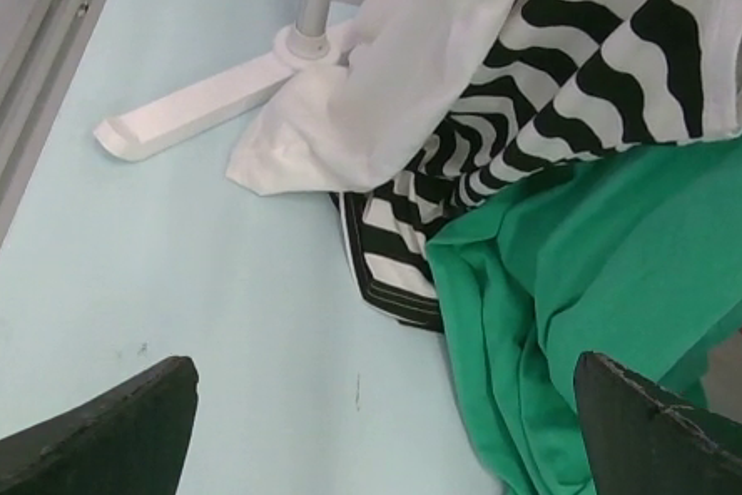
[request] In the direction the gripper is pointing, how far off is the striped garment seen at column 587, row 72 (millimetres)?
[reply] 169
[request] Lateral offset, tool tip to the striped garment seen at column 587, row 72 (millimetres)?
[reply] right by 87
